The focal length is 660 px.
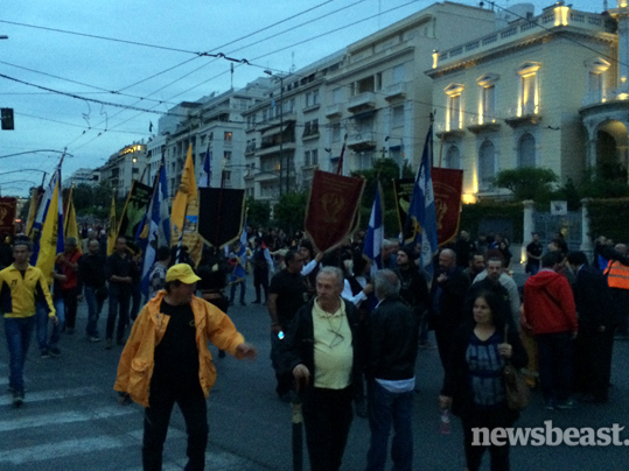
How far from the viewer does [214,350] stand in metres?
10.6

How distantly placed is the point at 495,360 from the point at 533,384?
377 cm

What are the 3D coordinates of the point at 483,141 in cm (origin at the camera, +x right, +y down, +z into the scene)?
(1034, -575, 4086)

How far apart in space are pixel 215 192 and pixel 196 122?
70833 mm

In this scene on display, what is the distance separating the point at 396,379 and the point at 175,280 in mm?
1665

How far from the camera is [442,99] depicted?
43.5 meters

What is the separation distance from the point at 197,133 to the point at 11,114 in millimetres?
44110

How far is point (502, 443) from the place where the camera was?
4375mm

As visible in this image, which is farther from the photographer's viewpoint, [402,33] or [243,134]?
[243,134]

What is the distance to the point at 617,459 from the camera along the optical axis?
5.45 meters

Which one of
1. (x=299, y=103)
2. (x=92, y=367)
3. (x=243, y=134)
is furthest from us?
(x=243, y=134)

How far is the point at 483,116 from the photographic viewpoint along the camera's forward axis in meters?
40.5

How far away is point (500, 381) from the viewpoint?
4390mm

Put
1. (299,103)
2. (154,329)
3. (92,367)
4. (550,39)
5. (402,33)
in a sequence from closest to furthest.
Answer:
1. (154,329)
2. (92,367)
3. (550,39)
4. (402,33)
5. (299,103)

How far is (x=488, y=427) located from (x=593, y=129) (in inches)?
1340

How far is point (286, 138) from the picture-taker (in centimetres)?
6085

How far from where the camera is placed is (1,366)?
8942 millimetres

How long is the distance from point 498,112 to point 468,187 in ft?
16.5

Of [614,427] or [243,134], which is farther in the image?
[243,134]

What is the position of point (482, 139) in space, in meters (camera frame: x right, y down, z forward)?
(10.27, -5.89, 40.86)

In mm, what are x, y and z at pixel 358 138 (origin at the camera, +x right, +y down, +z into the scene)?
(3377, -7446, 50700)

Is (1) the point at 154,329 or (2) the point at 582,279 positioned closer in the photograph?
(1) the point at 154,329

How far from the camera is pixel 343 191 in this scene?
7.91 metres
